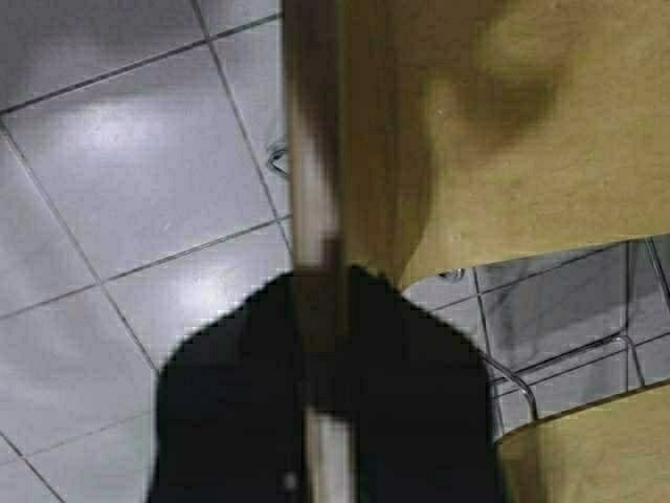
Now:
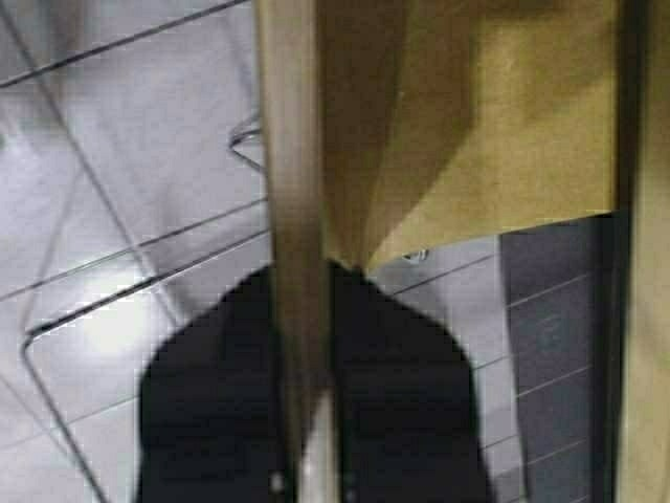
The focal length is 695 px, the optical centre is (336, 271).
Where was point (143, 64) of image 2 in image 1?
[262, 50]
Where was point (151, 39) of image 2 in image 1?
[271, 25]
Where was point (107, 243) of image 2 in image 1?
[214, 228]
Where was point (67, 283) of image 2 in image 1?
[174, 267]
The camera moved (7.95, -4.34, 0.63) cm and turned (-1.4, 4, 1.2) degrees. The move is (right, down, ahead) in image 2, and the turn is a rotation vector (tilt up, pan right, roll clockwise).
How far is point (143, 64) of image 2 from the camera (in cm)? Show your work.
Match in image 1: (262, 50)
Lens distortion: small
Without the rotation = (262, 50) rotated by (1.4, -4, -1.2) degrees = (207, 31)
Shift in x = 207 - 143 = 64 px
Pixels from centre = 207 - 336 = -129 px
Depth = (focal length * move right - pixels from centre * move ahead) / shift = (695 * 7.95 - (-129) * 0.63) / 64 = (5525.25 - (-81.27)) / 64 = 5606.52 / 64 = 87.6 cm
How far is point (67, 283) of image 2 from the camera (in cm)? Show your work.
Match in image 1: (174, 267)
Lens distortion: small
Without the rotation = (174, 267) rotated by (1.4, -4, -1.2) degrees = (122, 254)
Shift in x = 122 - 67 = 55 px
Pixels from centre = 122 - 336 = -214 px
Depth = (focal length * move right - pixels from centre * move ahead) / shift = (695 * 7.95 - (-214) * 0.63) / 55 = (5525.25 - (-134.82)) / 55 = 5660.07 / 55 = 102.9 cm
